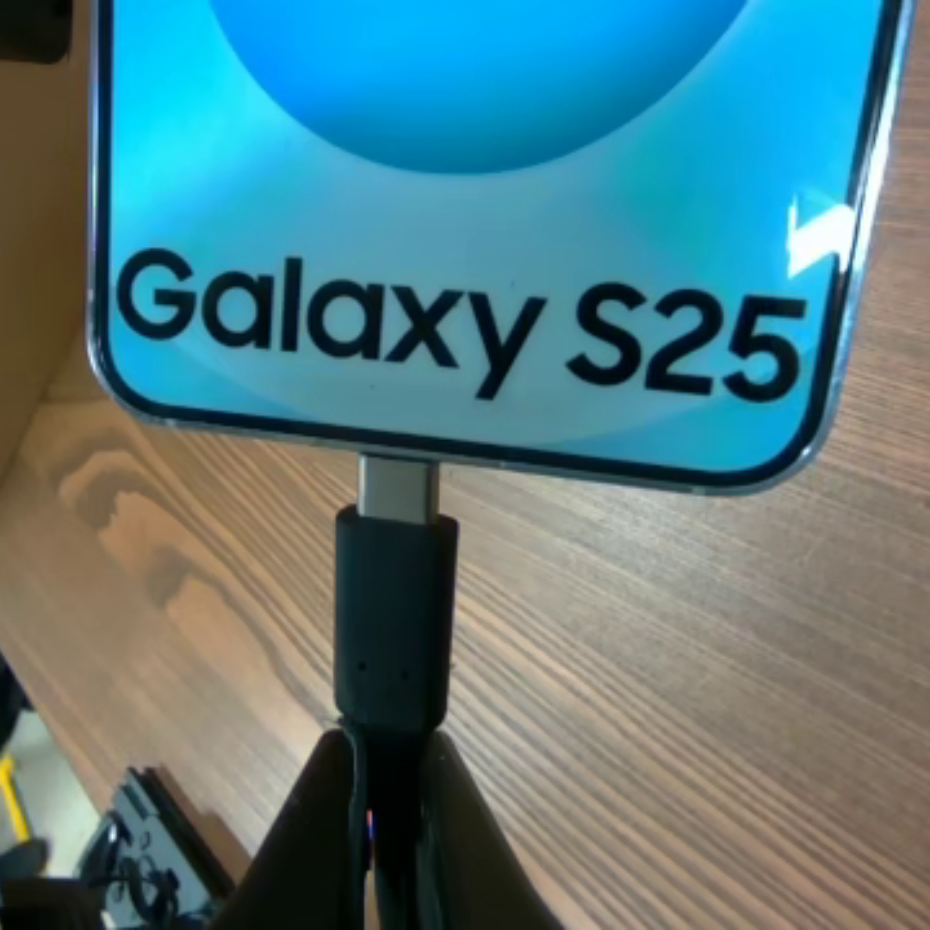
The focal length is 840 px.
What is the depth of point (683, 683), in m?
0.360
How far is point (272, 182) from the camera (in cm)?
7.4
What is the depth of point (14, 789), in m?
2.052
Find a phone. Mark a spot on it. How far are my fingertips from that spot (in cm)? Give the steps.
Where the fingertips would meet: pixel (387, 770), depth ≈ 9.5 cm
Phone: pixel (481, 223), depth ≈ 7.1 cm
Ahead = object depth - fingertip depth = 7.1 - 9.5 = -2.4 cm
Right of the fingertips ≈ 0.8 cm
Down from the fingertips ≈ -5.5 cm
Total distance = √(ahead² + right² + down²) = √((-2.4)² + 0.8² + (-5.5)²) = 6.1 cm
